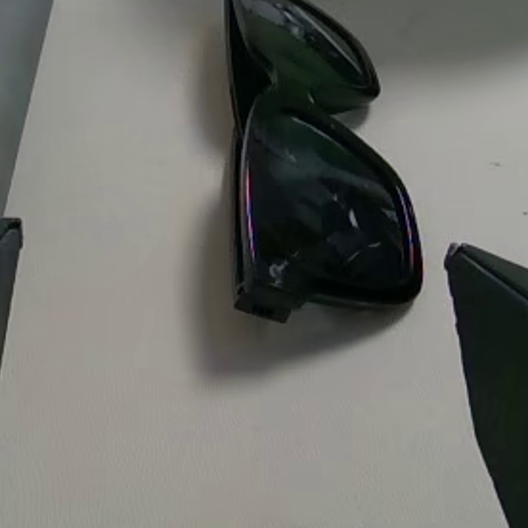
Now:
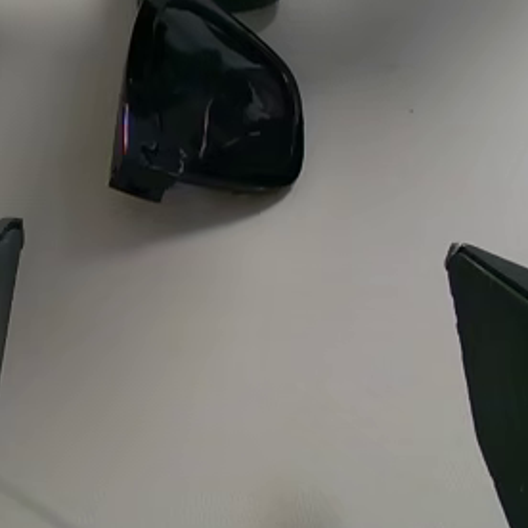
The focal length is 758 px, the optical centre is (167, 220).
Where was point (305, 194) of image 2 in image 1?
[427, 308]
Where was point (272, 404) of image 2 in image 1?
out of view
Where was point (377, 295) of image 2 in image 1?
hidden
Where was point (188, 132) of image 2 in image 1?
[310, 248]
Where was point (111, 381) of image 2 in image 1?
out of view
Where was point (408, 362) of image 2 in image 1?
out of view
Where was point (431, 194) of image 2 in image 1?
out of view
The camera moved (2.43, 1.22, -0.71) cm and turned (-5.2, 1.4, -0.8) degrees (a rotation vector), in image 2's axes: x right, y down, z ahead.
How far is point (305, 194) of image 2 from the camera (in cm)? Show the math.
In image 1: (427, 308)
Lens distortion: small
Corrected for the turn = (427, 308) rotated by (5.2, -1.4, 0.8) degrees = (404, 242)
Disparity in x = 404 − 305 = 99 px
Pixels from centre = 404 − 167 = 237 px
Depth = (focal length × move right − pixels from centre × move ahead) / disparity = (758 × 2.43 − 237 × (-0.71)) / 99 = (1841.94 − (-168.27)) / 99 = 2010.21 / 99 = 20.3 cm
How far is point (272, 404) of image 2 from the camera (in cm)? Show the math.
In image 1: out of view, so can't triangulate
Depth by eye ≈ 15.5 cm
